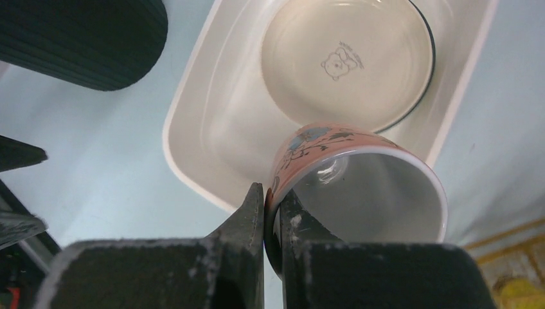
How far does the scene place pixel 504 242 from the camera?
0.305m

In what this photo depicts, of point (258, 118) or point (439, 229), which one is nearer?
point (439, 229)

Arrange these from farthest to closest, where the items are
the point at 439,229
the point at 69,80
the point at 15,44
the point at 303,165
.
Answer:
1. the point at 69,80
2. the point at 15,44
3. the point at 439,229
4. the point at 303,165

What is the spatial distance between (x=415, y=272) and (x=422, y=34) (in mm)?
382

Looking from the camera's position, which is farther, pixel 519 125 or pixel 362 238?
pixel 519 125

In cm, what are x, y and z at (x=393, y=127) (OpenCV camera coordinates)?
(14.1, -3.4, 32.9)

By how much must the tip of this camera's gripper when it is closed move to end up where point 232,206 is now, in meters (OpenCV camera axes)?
(-0.043, 0.036, 0.138)

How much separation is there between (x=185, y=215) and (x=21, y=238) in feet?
0.648

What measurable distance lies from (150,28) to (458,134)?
1.371ft

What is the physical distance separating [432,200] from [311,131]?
6.8cm

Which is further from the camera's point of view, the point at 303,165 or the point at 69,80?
the point at 69,80

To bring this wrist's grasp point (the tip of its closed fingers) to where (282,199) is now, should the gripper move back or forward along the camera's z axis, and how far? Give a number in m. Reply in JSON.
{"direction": "back", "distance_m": 0.039}

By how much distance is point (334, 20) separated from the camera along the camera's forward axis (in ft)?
1.202

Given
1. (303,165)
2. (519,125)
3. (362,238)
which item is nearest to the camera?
(303,165)

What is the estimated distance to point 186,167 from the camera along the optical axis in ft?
1.029

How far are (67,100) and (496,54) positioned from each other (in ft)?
1.998

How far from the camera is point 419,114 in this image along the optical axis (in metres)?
0.310

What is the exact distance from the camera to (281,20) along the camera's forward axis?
370 millimetres

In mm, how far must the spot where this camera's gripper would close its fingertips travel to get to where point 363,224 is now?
62

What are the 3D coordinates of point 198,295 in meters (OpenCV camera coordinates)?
(-0.008, 0.015, 0.030)

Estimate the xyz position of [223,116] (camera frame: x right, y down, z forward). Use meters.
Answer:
(-0.070, -0.054, 0.380)

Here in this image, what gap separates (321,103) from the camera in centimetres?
35.9

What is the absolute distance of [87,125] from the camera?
0.425 m

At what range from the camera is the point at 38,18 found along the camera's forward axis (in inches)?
9.76

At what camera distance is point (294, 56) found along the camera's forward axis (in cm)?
37.1

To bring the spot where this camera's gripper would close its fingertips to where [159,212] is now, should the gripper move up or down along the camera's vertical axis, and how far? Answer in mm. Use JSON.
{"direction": "down", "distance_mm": 62}

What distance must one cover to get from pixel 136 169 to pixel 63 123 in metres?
0.153
